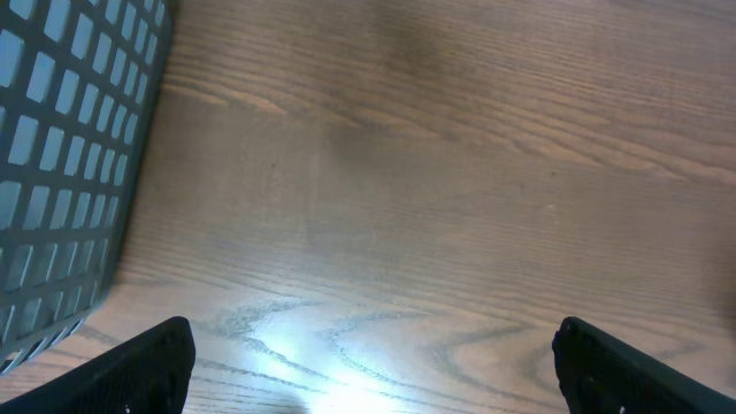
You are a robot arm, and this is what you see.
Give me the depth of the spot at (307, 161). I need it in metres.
Approx. 0.383 metres
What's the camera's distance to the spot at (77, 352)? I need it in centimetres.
Approx. 35.3 centimetres
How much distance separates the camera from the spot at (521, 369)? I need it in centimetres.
Approx. 38.7 centimetres
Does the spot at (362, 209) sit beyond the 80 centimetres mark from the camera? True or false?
False
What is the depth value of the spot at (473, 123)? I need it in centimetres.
Approx. 40.1 centimetres
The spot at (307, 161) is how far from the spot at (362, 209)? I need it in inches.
Approx. 3.0 inches
